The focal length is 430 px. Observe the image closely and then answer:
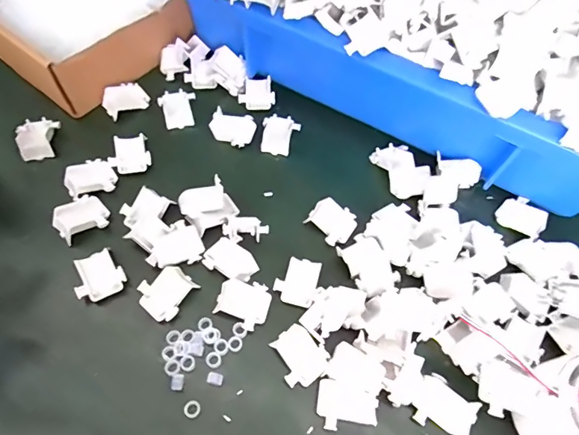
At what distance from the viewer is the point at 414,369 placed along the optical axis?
25.3cm

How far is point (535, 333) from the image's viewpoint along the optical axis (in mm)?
266

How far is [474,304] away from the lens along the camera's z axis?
27.3cm

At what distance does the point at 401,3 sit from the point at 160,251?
0.216 meters

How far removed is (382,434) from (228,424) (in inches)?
3.48

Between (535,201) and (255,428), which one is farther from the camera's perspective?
(535,201)

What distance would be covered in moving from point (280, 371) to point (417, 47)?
8.72 inches

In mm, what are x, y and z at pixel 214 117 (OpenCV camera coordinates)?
(-58, -77, 330)

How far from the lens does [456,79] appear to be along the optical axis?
10.34 inches

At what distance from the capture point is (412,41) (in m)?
0.272

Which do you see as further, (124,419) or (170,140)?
(170,140)

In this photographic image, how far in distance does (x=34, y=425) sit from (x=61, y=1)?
0.344 metres

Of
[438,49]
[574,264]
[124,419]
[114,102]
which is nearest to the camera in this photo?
[124,419]

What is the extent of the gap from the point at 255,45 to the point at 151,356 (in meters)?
0.236

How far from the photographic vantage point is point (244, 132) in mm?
337

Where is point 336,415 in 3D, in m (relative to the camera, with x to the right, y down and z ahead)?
(0.027, 0.113, 0.242)

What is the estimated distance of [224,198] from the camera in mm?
301

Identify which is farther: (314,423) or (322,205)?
(322,205)

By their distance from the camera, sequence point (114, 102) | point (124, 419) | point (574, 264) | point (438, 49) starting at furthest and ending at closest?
point (114, 102) → point (574, 264) → point (438, 49) → point (124, 419)

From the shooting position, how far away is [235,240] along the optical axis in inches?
11.39

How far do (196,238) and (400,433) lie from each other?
0.570 feet

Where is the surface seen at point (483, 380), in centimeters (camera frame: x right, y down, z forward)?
(10.9, 9.1, 23.8)

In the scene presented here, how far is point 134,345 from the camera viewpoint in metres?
0.257
